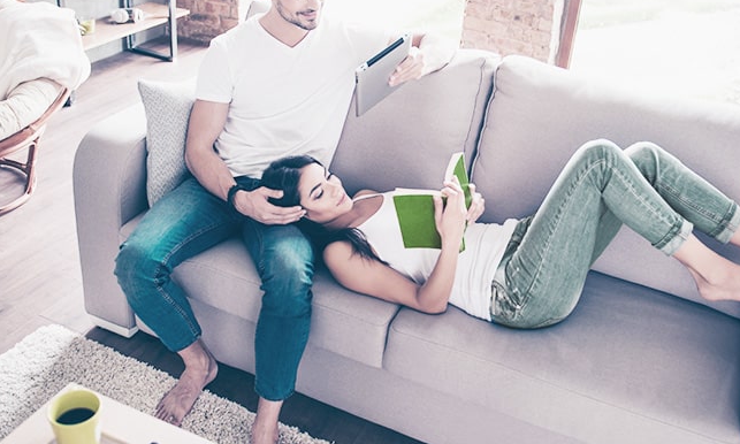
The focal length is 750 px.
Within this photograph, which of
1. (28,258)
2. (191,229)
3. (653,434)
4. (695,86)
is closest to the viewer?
(653,434)

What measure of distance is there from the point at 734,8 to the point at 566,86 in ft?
7.10

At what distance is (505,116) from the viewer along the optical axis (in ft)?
6.78

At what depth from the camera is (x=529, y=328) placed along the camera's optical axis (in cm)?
179

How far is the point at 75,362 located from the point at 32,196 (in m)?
1.11

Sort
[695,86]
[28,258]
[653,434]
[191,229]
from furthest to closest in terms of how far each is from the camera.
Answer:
[695,86] → [28,258] → [191,229] → [653,434]

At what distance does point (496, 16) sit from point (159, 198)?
2.45 metres

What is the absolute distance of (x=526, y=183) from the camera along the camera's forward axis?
2.05 meters

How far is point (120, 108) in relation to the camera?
12.4ft

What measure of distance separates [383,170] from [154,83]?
2.28 ft

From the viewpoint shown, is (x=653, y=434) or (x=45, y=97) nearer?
(x=653, y=434)

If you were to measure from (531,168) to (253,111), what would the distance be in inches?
31.2

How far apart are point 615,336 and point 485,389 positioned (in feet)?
1.13

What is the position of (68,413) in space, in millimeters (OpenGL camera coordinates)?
(-550, -348, -1398)

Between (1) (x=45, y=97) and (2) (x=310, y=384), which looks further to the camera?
(1) (x=45, y=97)

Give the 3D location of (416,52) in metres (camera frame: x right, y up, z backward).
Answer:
(0.13, 0.48, -2.07)

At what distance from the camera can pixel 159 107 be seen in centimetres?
207

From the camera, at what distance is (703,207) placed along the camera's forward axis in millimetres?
1782

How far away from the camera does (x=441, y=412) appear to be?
189 centimetres

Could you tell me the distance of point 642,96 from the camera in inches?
78.2

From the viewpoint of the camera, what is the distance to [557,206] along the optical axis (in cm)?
176

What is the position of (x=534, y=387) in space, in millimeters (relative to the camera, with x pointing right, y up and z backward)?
(367, -366, -1672)

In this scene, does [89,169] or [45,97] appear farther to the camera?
[45,97]
